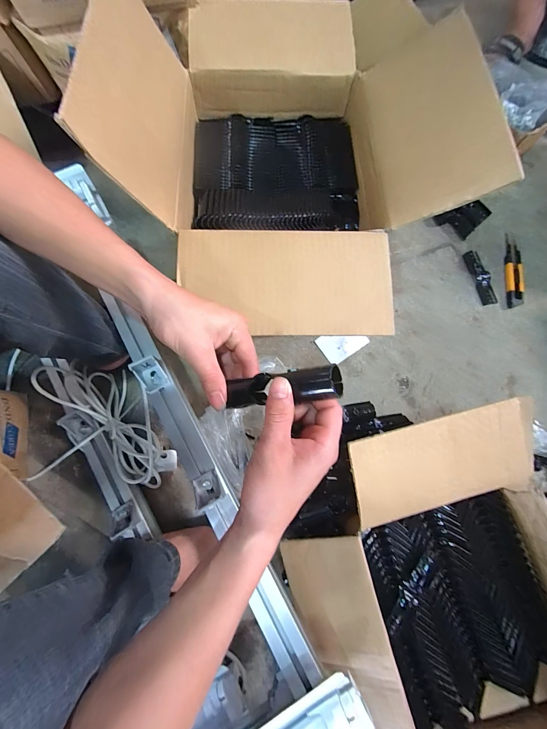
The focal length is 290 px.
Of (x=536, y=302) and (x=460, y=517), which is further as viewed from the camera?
(x=536, y=302)

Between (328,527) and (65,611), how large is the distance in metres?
0.362

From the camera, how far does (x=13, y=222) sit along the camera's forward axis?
247 millimetres

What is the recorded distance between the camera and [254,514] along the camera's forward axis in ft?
0.757

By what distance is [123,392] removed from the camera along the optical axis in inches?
23.04

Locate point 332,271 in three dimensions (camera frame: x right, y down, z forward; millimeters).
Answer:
(72, -112, 355)

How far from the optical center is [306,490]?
237mm

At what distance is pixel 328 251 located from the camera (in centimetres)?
35.8

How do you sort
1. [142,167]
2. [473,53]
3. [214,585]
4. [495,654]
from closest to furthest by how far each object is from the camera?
[214,585]
[473,53]
[495,654]
[142,167]

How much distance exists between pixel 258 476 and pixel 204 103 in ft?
2.001

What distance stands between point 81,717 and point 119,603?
0.066 metres

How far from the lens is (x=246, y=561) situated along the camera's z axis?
0.741 ft

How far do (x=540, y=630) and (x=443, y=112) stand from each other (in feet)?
2.488

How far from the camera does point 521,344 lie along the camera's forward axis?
62.3 centimetres

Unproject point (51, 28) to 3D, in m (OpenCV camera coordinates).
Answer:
(-0.356, -0.537, 0.469)

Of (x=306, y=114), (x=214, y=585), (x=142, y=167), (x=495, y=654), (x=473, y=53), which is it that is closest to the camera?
(x=214, y=585)

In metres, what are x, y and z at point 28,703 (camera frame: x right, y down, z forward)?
(-0.147, 0.204, 0.176)

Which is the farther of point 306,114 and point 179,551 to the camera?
point 306,114

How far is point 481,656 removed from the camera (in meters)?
0.425

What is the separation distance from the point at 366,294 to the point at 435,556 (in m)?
0.421

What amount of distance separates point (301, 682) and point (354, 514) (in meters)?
0.207

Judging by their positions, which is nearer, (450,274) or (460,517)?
(460,517)

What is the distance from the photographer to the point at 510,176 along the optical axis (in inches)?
12.48
